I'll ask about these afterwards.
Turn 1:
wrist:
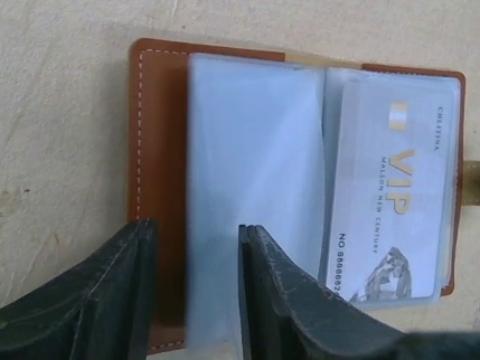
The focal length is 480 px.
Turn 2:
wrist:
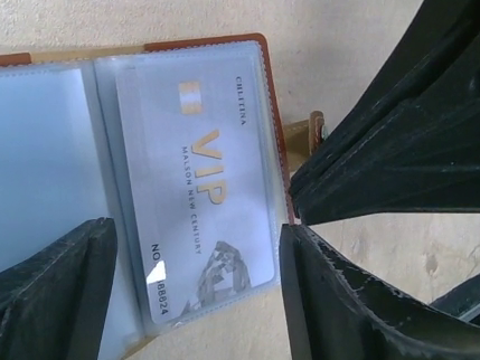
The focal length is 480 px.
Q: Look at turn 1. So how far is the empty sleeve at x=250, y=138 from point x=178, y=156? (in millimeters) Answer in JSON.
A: {"estimate_mm": 25}
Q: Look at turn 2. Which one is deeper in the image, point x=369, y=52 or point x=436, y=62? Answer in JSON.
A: {"estimate": "point x=369, y=52"}
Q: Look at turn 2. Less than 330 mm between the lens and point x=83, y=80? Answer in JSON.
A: {"estimate": true}
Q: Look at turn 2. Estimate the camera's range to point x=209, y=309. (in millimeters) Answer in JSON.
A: {"estimate_mm": 178}
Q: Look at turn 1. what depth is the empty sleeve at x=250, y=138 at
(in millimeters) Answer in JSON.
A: {"estimate_mm": 163}
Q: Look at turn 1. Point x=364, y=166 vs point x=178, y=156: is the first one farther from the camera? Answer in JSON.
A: {"estimate": true}
